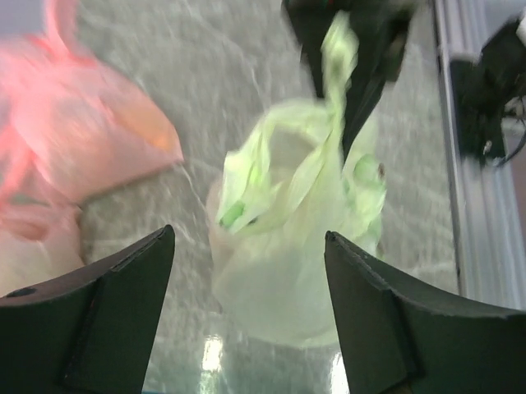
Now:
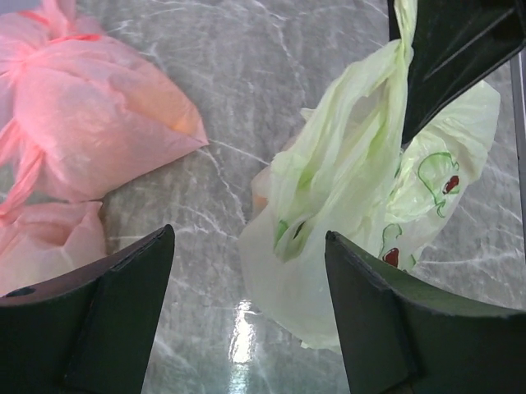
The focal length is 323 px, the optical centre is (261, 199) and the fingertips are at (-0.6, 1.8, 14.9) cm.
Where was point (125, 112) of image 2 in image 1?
[112, 125]
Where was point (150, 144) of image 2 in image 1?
[132, 155]
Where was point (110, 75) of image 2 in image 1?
[101, 93]
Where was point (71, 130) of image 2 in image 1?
[62, 137]
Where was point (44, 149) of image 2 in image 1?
[35, 152]
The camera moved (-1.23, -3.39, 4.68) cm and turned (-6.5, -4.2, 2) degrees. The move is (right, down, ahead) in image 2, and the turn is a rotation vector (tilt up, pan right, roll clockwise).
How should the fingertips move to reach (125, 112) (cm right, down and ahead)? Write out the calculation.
Match in image 1: (112, 125)
Lens distortion: small
With the camera's turn undone = (112, 125) rotated by (6.5, 4.2, -2) degrees = (133, 93)
Parallax in y = 93 - 112 = -19 px
Pixels from centre = 93 - 199 = -106 px
Depth = (focal length * move down - pixels from centre * move ahead) / parallax = (323 * (-3.39) - (-106) * 4.68) / (-19) = (-1094.97 - (-496.08)) / (-19) = -598.89 / (-19) = 31.5 cm
Right of the camera ~ -13.5 cm
Down from the camera ~ -8.5 cm
Offset = (right, down, depth) - fingertips = (-13.5, -8.5, 31.5) - (-0.6, 1.8, 14.9) = (-12.9, -10.3, 16.6) cm
If I closed now, would that point be between the fingertips? no
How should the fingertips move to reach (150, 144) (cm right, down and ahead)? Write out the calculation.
Match in image 1: (132, 155)
Lens distortion: small
With the camera's turn undone = (132, 155) rotated by (6.5, 4.2, -2) degrees = (154, 123)
Parallax in y = 123 - 144 = -21 px
Pixels from centre = 123 - 199 = -76 px
Depth = (focal length * move down - pixels from centre * move ahead) / parallax = (323 * (-3.39) - (-76) * 4.68) / (-21) = (-1094.97 - (-355.68)) / (-21) = -739.29 / (-21) = 35.2 cm
Right of the camera = (x - centre x) * depth / focal length = (150 - 261) * 35.2 / 323 = -12.1 cm
Down from the camera = (y - centre y) * depth / focal length = (144 - 199) * 35.2 / 323 = -6.0 cm
Offset = (right, down, depth) - fingertips = (-12.1, -6.0, 35.2) - (-0.6, 1.8, 14.9) = (-11.5, -7.8, 20.3) cm
If I closed now, would that point be between the fingertips? no
